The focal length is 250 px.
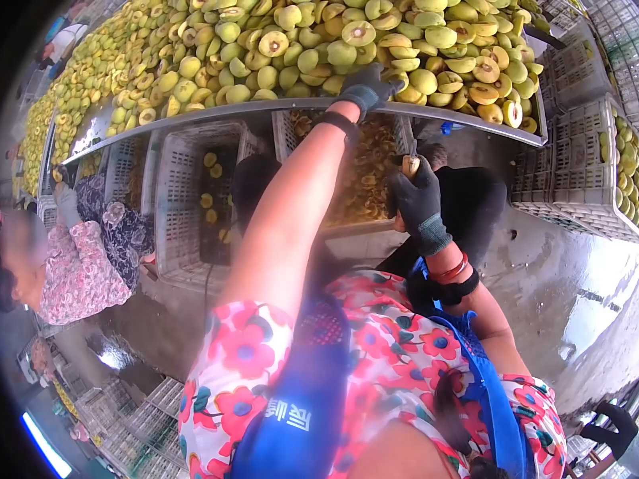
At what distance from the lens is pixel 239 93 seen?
44.7 centimetres

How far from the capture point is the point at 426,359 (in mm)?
237

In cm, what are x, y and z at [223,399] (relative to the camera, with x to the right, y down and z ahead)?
(-7.9, 12.0, 15.0)

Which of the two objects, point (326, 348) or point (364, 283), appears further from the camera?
point (364, 283)

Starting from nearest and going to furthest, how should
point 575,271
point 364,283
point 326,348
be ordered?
point 326,348 → point 364,283 → point 575,271

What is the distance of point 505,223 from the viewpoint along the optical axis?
2.498 ft

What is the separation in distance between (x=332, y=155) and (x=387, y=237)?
2.088 ft

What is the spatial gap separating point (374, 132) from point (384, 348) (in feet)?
2.199

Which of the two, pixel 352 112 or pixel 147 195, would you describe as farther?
pixel 147 195

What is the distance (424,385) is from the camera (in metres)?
0.203

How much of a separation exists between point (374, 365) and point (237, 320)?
0.485 feet

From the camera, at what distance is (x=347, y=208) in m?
0.766

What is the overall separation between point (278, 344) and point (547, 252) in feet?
3.773

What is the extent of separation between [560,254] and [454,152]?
70.4cm

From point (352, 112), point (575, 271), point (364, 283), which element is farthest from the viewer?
point (575, 271)

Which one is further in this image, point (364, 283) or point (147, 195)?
point (147, 195)

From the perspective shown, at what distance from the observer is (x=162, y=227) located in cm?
78.9

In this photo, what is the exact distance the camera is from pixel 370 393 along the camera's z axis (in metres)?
0.193

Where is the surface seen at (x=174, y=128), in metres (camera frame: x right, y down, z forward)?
(-0.531, -0.384, 0.694)

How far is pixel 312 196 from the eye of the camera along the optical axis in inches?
11.93

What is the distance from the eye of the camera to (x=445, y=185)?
47.4 cm

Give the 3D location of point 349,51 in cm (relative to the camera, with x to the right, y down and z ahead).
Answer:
(3.9, -35.4, 36.0)

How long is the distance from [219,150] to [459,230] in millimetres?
931
